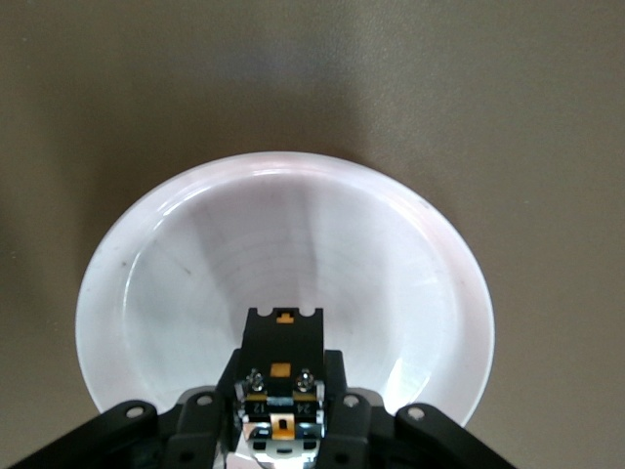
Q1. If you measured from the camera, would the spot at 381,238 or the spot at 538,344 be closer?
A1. The spot at 381,238

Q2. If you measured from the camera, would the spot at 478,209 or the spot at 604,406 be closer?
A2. The spot at 478,209

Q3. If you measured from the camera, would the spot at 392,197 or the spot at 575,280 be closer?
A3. The spot at 392,197

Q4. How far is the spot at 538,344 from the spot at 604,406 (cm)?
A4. Approx. 5.9 cm

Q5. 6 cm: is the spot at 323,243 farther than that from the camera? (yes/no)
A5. Yes

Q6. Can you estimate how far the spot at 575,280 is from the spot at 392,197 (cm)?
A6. Approx. 10.4 cm

